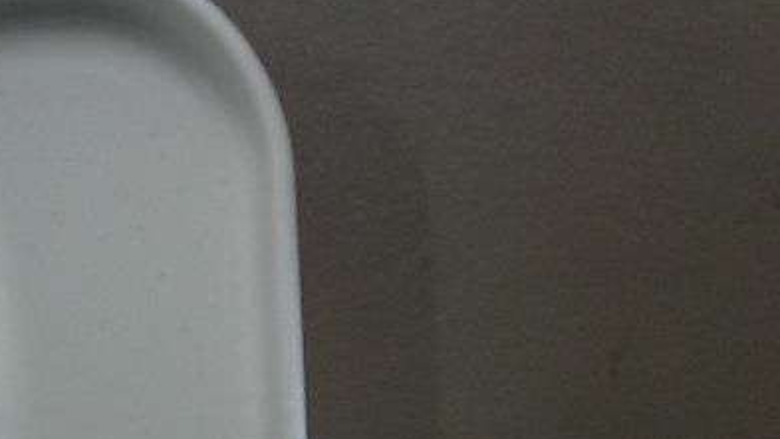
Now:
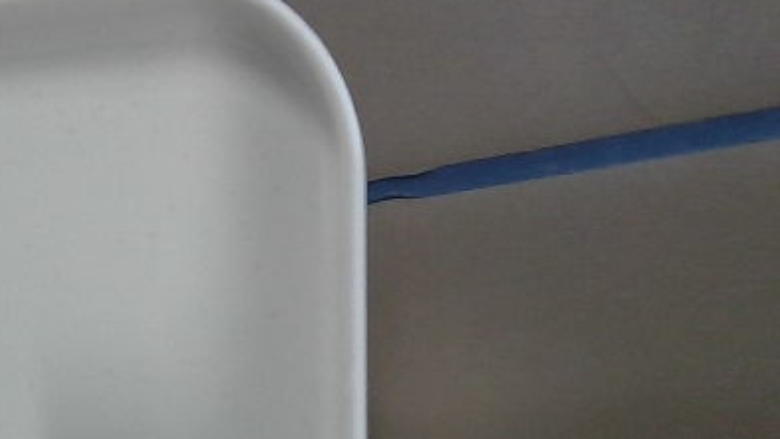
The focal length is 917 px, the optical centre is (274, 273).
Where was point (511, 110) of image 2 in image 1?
out of view
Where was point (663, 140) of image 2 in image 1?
out of view
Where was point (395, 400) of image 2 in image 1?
out of view
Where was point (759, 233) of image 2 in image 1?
out of view
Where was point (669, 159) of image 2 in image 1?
out of view
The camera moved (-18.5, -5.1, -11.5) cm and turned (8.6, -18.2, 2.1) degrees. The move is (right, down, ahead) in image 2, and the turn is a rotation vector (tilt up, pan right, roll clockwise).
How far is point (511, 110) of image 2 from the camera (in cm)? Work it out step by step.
Match in image 1: out of view, so can't triangulate
Estimated depth ≈ 31.0 cm
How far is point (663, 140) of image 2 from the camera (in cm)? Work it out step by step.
Match in image 1: out of view, so can't triangulate
Estimated depth ≈ 29.4 cm
